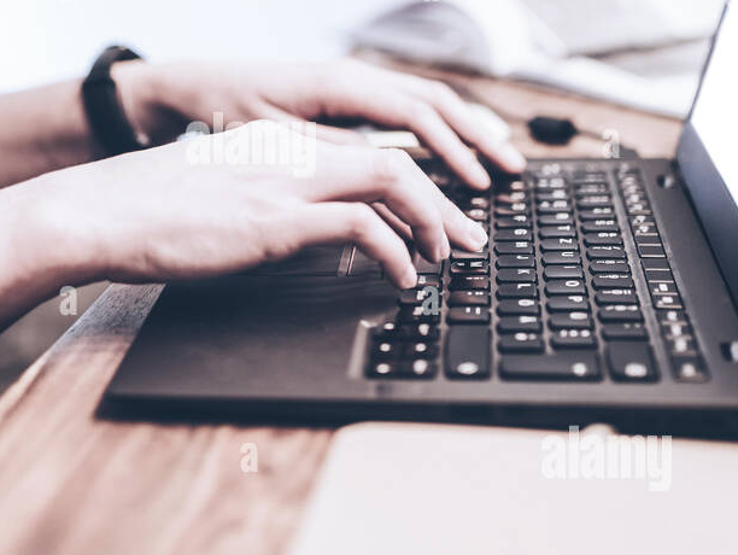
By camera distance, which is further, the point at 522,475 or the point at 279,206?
the point at 279,206

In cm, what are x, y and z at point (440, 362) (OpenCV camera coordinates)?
(3, 4, 44)

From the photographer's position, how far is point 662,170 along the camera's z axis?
27.0 inches

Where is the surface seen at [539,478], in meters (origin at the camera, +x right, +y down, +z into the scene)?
(0.06, 0.07, 0.38)

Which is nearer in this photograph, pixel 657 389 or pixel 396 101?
pixel 657 389

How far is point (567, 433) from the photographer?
0.41 m

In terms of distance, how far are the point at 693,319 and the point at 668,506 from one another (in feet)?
0.41

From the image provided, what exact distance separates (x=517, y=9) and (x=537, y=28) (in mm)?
34

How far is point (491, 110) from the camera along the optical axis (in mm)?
892

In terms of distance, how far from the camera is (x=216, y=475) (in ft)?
1.29

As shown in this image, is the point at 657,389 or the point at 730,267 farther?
the point at 730,267

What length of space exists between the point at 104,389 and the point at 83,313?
107mm

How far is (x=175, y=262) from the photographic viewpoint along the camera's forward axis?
0.46 metres

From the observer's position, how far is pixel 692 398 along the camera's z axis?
0.41m

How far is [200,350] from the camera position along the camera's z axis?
1.50 feet

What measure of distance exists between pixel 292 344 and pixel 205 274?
0.05 meters

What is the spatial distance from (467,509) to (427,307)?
0.47 ft

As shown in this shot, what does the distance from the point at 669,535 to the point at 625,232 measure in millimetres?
250

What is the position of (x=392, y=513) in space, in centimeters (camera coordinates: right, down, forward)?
(1, 8, 36)

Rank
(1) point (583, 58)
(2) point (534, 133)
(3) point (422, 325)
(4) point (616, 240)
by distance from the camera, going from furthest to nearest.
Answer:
(1) point (583, 58) → (2) point (534, 133) → (4) point (616, 240) → (3) point (422, 325)

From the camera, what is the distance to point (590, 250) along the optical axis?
0.55m

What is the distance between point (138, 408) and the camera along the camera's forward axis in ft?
1.40

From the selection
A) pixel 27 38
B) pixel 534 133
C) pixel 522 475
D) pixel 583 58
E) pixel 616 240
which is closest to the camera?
pixel 522 475
